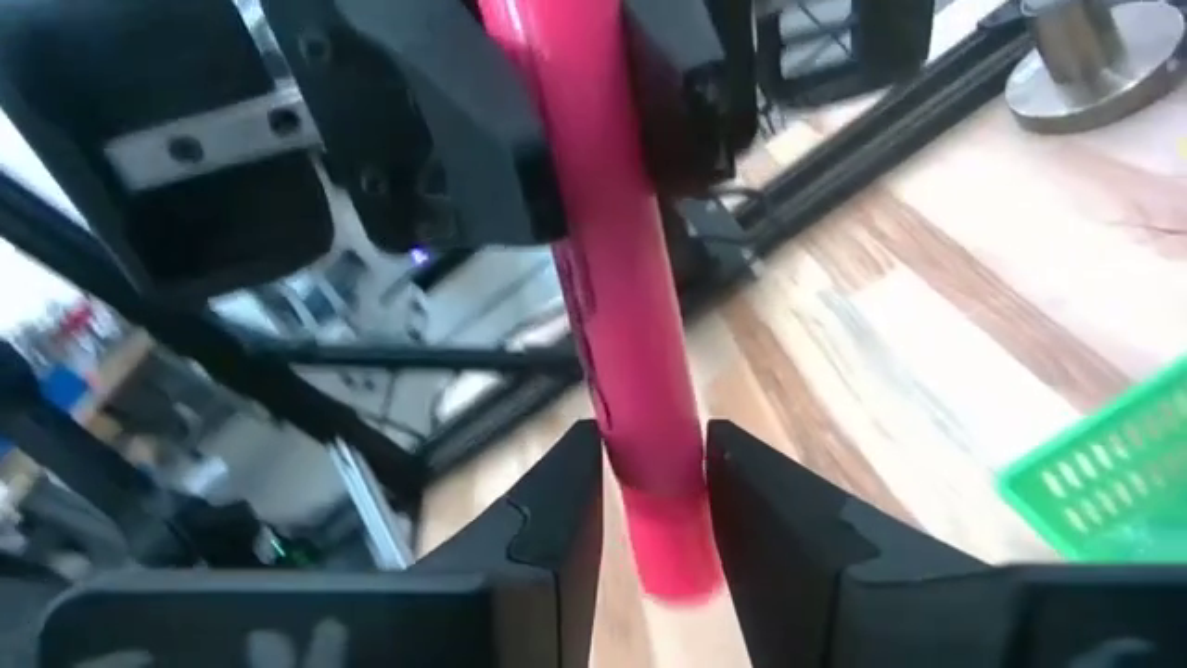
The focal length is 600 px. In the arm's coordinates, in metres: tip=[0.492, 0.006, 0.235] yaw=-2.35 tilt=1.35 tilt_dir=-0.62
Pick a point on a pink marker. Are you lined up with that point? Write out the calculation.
Pink marker: at (559, 36)
Where the gripper would land if it went straight down: (654, 438)
Gap right in the image ≈ 0.025 m (measured parallel to the ground, though from here the point appears left of the landing spot)
Gap up in the image ≈ 0.005 m
Image right, in the arm's axes = (cos(yaw), sin(yaw)) = (cos(-2.35), sin(-2.35)) = (-0.703, -0.711)
Image up, in the arm's axes = (-sin(yaw), cos(yaw)) = (0.711, -0.703)
Move = gap right × image right + gap up × image up = 0.025 × (-0.703, -0.711) + 0.005 × (0.711, -0.703) = (-0.014, -0.021) m
Target = tip + move = (0.492, 0.006) + (-0.014, -0.021) = (0.478, -0.015) m
Length of the move = √((-0.014)² + (-0.021)²) = 0.025 m
Lined up (within 0.02 m)? 0.025 ≥ 0.02, so no
